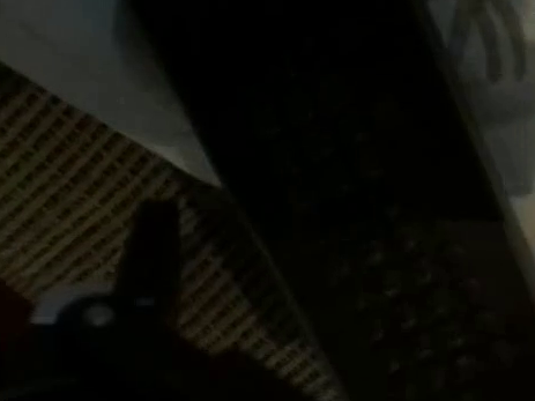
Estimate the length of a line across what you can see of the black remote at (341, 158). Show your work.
True size ≈ 4.9 cm
Opposite edges: (240, 206), (462, 103)
Size in the image = √((462 - 240)² + (206 - 103)²) = 245 px
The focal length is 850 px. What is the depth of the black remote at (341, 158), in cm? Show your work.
Distance = focal length · true size / size in the image = 850 · 4.9 / 245 = 17.0 cm
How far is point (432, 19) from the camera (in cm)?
17.7
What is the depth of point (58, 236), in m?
0.268
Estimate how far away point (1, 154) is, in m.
0.254
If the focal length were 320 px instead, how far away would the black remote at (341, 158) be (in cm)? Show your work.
Distance = focal length · true size / size in the image = 320 · 4.9 / 245 = 6.4 cm
